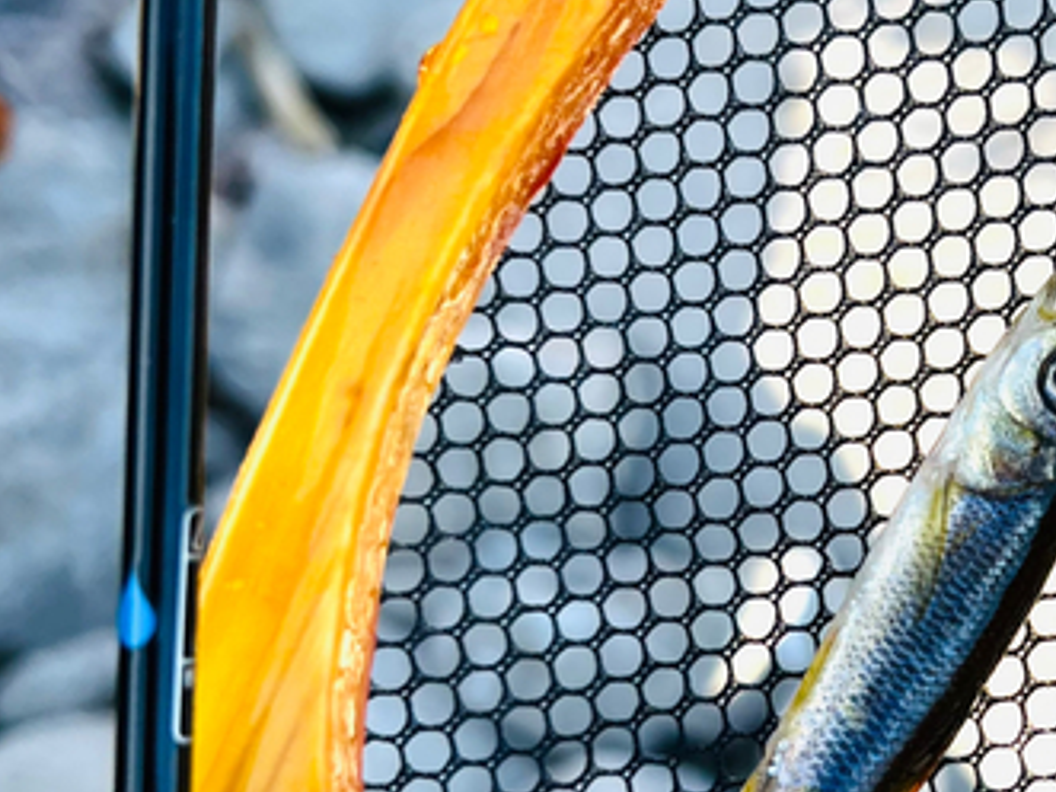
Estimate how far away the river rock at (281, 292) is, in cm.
27.1
